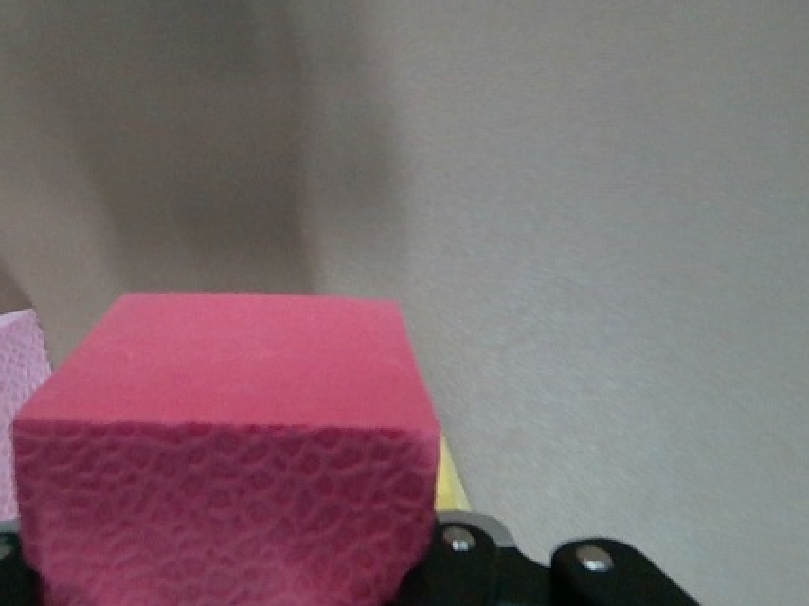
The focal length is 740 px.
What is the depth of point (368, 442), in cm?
10.1
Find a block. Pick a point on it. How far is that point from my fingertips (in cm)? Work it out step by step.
Where the fingertips would meet: pixel (252, 466), depth ≈ 16.4 cm
Block: pixel (226, 461), depth ≈ 10.1 cm
Forward = object depth - fingertip depth = 10.1 - 16.4 = -6.3 cm
Right of the fingertips ≈ 0.1 cm
Down from the fingertips ≈ -2.4 cm
Total distance = √(forward² + right² + down²) = √((-6.3)² + 0.1² + (-2.4)²) = 6.7 cm
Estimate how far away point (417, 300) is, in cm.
23.7
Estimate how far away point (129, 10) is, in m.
0.23
